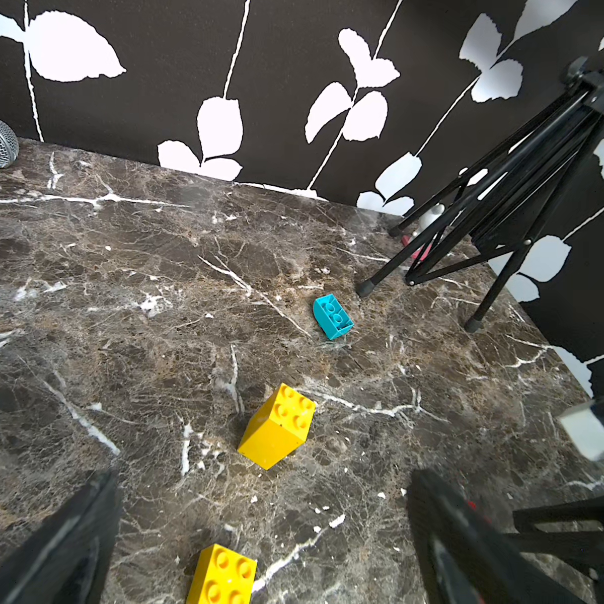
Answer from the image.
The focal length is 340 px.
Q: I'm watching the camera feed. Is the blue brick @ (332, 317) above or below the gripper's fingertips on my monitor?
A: above
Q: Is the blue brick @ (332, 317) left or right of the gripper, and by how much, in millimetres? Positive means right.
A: 93
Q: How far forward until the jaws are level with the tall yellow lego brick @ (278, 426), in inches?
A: 5
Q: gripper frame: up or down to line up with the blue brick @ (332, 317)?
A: down
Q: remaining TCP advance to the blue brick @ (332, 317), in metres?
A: 0.30
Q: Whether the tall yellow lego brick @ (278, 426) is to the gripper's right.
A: yes
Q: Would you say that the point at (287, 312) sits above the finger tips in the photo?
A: yes
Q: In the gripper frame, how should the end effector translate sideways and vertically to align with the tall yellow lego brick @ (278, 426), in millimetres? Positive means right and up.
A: 15, -106
